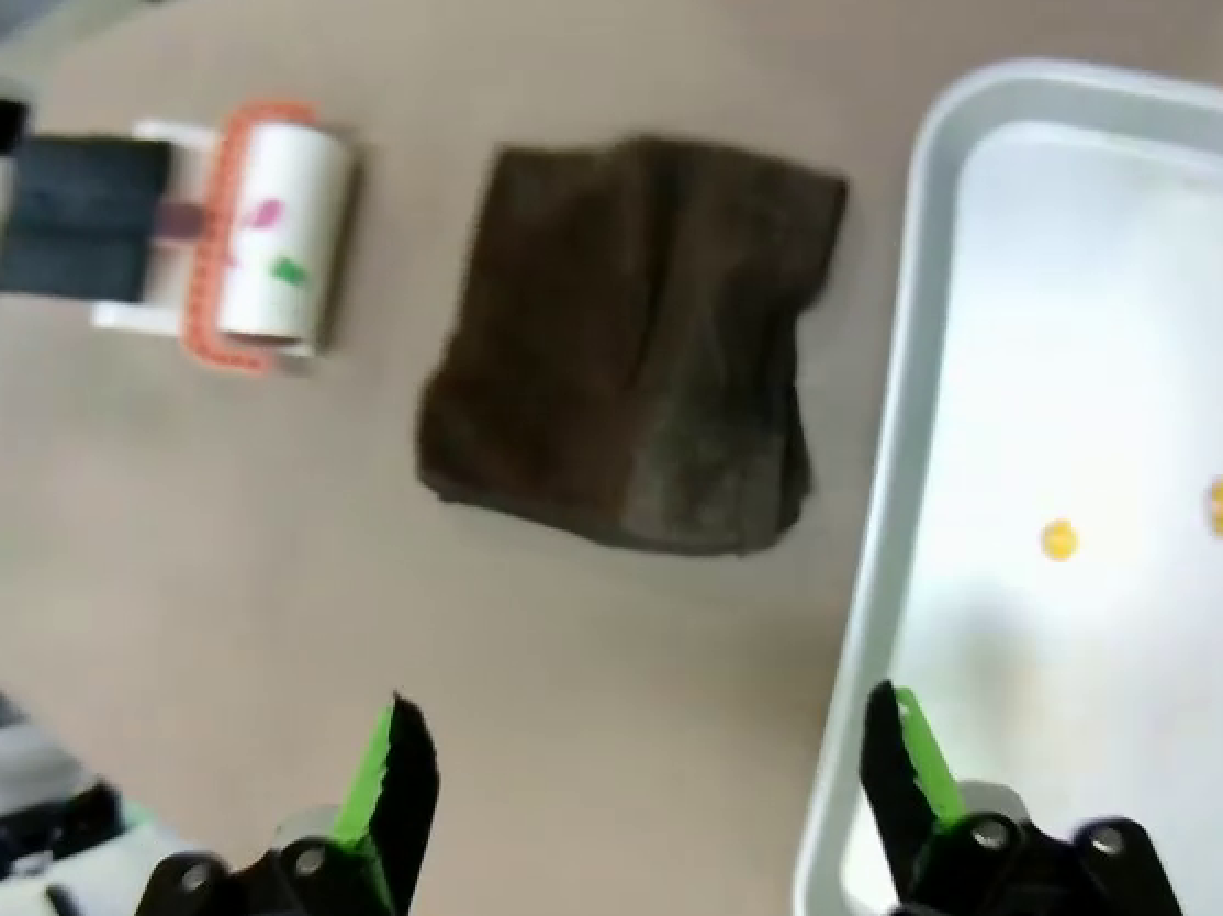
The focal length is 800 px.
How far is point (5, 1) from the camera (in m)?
2.248
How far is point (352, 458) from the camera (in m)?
0.385
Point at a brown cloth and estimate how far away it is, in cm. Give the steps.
Position in the image: (626, 334)
Endpoints: (601, 543), (654, 138)
Size in the image = √((654 - 601)² + (543 - 138)²) = 408 px
Physical size ≈ 16.5 cm
Distance = focal length · physical size / size in the image = 800 · 16.5 / 408 = 32.4 cm
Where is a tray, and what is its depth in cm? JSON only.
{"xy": [1098, 304], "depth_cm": 25.3}
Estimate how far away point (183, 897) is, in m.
0.081
